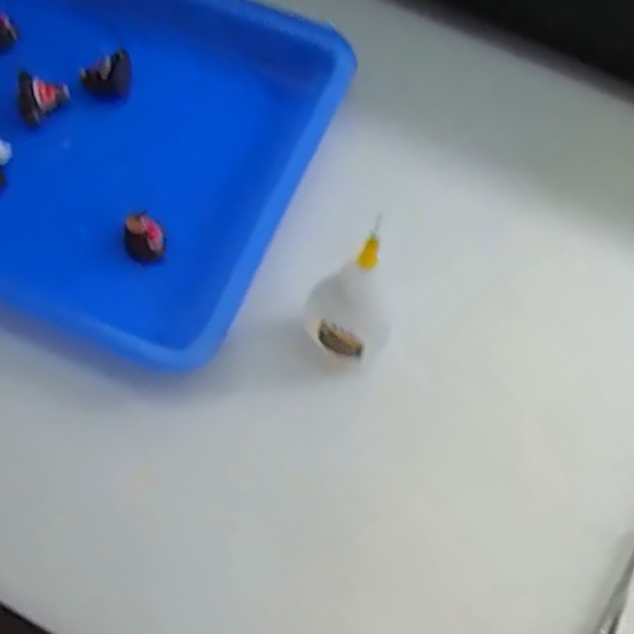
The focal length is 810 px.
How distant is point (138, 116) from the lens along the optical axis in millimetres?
364

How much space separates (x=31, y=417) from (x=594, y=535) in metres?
0.229

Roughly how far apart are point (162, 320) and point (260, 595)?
11.9 centimetres

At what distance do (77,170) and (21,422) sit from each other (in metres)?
0.116

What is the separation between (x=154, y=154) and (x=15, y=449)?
144mm

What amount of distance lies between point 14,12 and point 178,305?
0.163m

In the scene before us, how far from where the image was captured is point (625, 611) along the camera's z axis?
31.0 cm

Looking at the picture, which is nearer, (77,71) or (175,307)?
(175,307)

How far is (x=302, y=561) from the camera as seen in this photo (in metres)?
0.327

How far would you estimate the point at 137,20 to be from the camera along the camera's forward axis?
364 mm

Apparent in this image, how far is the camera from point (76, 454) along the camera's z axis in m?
0.307

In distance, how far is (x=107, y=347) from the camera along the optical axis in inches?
12.55

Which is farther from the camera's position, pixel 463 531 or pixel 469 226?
pixel 469 226

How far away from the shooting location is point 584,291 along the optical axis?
36.9 cm

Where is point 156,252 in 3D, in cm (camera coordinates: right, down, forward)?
(-6.9, -2.7, 34.0)

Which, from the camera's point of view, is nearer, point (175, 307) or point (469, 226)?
point (175, 307)

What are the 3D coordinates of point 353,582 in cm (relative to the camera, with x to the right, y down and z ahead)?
(1.5, 10.9, 32.8)

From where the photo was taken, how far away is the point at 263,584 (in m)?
0.321

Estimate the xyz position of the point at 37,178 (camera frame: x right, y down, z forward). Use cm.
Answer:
(-12.4, -6.1, 34.9)

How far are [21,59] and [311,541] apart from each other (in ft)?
0.837

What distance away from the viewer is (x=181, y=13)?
0.364m
